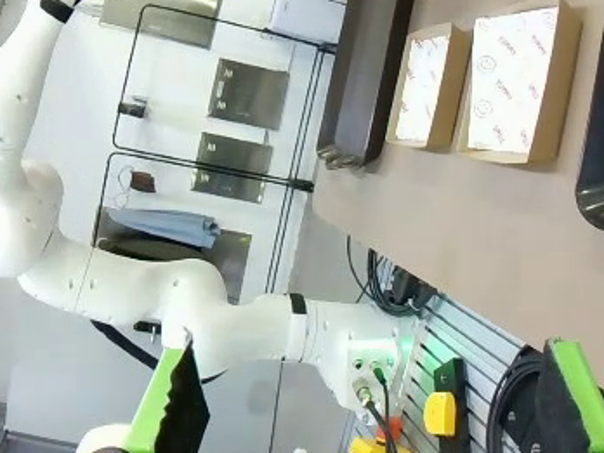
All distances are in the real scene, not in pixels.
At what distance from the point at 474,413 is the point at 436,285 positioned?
0.808 ft

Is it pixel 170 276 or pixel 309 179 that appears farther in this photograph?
pixel 309 179

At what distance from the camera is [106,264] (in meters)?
0.946

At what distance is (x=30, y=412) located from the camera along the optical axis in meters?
3.890

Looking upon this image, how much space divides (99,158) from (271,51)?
4.303 feet

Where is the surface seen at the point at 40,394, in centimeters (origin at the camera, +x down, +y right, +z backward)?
(113.3, -175.3, -388.4)

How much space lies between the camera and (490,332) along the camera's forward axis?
2.573 feet

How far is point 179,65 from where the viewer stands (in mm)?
3900

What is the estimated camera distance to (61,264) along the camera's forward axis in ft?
2.987

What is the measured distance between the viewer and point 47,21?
687mm

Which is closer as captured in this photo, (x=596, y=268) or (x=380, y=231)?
(x=596, y=268)

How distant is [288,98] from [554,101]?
3.723 meters

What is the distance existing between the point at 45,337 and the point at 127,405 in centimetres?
70.3

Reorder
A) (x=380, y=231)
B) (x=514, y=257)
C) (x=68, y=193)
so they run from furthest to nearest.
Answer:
(x=68, y=193), (x=380, y=231), (x=514, y=257)

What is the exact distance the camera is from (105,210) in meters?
3.861

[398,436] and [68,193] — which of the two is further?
[68,193]

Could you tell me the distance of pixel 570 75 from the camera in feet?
1.546

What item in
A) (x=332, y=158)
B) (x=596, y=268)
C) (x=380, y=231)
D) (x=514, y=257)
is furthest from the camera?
(x=332, y=158)

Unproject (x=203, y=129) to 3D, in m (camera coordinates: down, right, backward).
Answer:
(-0.620, -0.638, -4.005)

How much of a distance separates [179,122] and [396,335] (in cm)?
320.9

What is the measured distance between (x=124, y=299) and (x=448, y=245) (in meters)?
0.534

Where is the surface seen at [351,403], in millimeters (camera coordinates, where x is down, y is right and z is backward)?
(296, 79, -1024)

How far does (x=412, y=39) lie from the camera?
81.7 centimetres
